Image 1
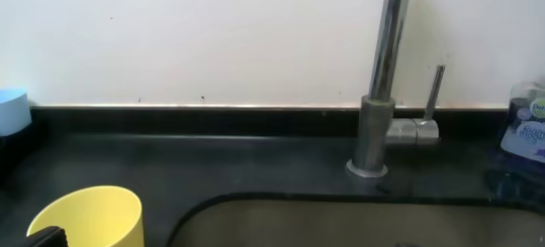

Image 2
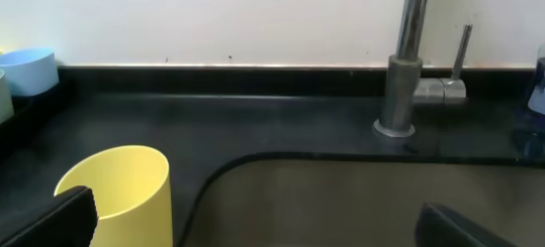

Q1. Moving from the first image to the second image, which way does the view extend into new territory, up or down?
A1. down

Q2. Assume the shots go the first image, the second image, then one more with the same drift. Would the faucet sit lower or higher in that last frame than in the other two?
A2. higher

